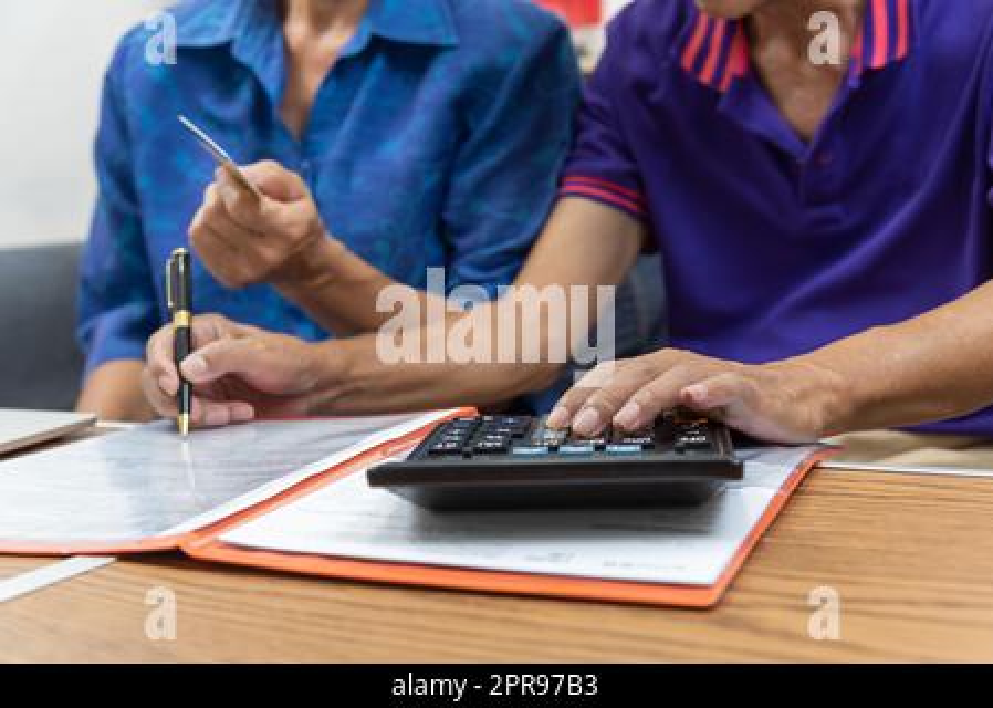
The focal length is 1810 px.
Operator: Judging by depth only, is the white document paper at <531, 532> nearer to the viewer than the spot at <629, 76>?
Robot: yes
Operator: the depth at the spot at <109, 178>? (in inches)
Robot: The spot at <109, 178> sits about 53.4 in away.
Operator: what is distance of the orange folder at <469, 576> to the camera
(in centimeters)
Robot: It's 71.7 cm away.
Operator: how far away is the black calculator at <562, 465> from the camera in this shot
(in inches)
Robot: Roughly 29.0 in from the viewpoint.
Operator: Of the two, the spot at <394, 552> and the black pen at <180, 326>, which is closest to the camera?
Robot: The spot at <394, 552> is closer.
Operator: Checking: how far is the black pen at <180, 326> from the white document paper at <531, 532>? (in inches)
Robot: Roughly 14.2 in.
